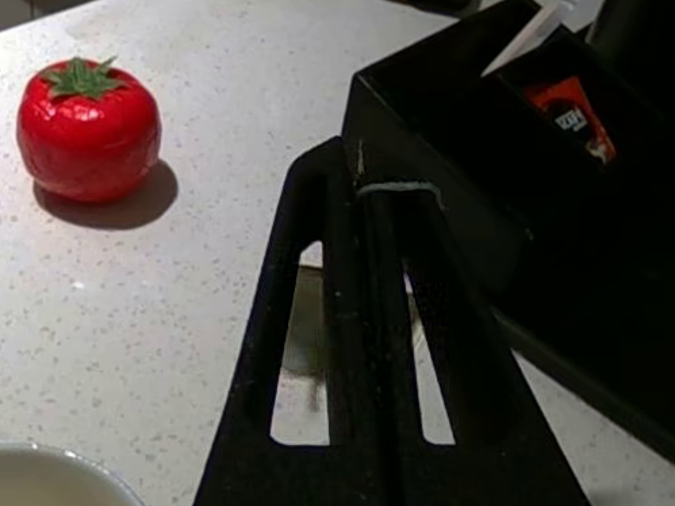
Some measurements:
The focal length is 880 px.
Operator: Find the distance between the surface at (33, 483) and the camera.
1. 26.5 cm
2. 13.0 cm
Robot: 1. 26.5 cm
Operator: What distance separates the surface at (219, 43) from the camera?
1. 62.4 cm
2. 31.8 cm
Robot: 1. 62.4 cm
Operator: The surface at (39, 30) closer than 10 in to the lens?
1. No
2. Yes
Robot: 1. No
